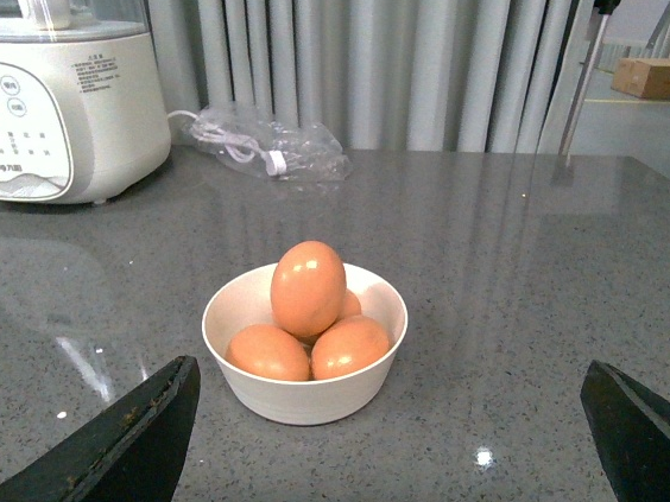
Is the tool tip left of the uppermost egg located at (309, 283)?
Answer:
no
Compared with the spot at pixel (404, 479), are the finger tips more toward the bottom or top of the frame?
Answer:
top
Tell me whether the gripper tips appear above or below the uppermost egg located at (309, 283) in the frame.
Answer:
below
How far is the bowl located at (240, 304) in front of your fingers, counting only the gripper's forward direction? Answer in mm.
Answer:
173 mm
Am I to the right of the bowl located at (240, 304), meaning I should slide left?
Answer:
yes
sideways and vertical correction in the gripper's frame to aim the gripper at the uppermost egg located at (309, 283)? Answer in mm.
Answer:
28 mm to the left and 69 mm down
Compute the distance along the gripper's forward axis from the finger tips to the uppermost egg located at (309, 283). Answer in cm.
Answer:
14.7 cm
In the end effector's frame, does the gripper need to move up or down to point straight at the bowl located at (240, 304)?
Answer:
down
